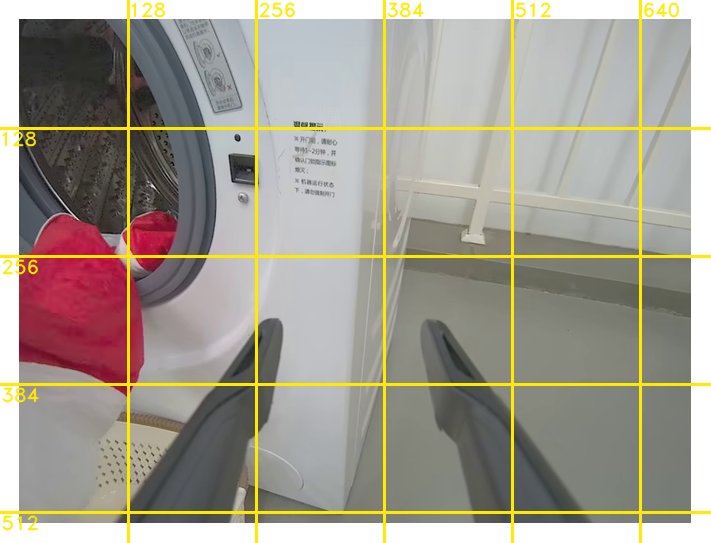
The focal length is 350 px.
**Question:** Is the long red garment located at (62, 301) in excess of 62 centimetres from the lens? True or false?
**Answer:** False.

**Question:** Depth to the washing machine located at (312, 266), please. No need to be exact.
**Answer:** 27 centimetres.

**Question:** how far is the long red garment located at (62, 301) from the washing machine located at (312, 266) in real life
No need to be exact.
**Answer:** 21 centimetres.

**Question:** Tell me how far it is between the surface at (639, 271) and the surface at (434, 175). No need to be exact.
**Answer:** 68 centimetres.

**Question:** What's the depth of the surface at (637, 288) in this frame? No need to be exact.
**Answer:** 98 centimetres.

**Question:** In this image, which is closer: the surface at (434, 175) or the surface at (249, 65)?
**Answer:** The surface at (249, 65).

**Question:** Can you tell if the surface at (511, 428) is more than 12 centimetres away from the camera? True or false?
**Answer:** False.

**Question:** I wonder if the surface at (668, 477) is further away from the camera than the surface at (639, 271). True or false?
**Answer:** False.

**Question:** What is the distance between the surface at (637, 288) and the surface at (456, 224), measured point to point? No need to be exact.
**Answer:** 55 centimetres.

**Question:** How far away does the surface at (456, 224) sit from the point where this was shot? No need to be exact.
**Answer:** 127 centimetres.

